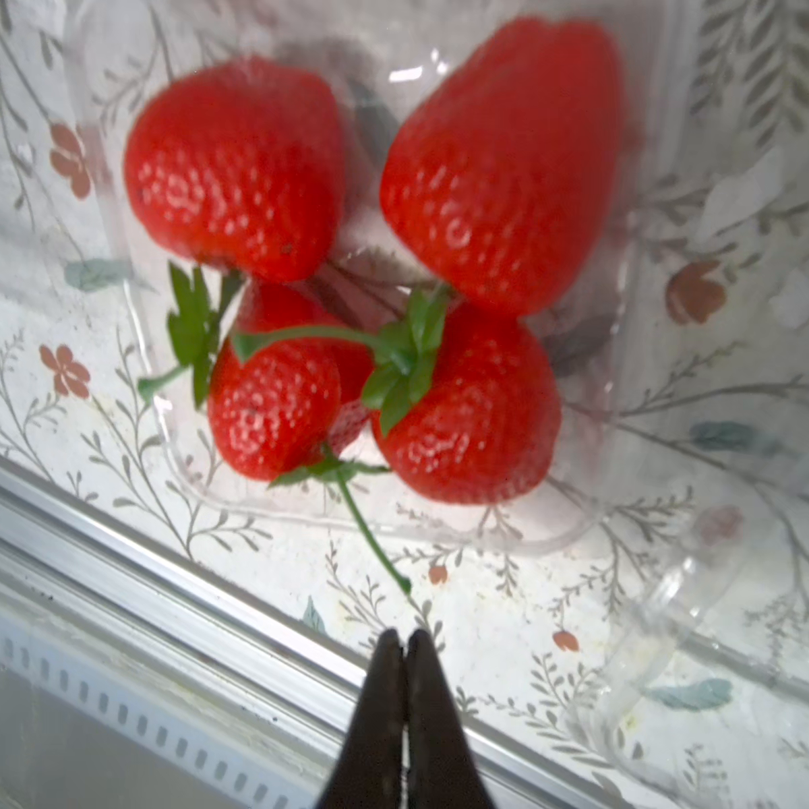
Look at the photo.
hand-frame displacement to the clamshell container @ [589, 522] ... 0.048 meters to the right / 0.003 meters up / 0.035 meters forward
